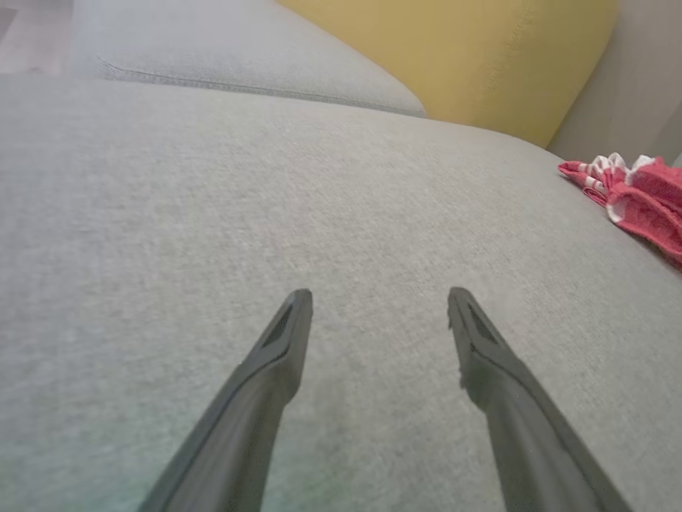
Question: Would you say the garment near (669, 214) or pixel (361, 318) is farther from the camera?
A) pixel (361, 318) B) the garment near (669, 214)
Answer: B)

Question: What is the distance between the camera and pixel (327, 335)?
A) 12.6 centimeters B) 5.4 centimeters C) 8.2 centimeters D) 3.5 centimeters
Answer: A)

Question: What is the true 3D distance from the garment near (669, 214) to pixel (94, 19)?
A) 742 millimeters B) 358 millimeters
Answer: A)

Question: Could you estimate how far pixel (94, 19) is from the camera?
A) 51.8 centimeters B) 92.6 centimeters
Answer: A)

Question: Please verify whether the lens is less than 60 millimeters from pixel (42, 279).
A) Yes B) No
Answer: B)

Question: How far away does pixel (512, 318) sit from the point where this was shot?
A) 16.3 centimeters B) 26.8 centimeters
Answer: A)

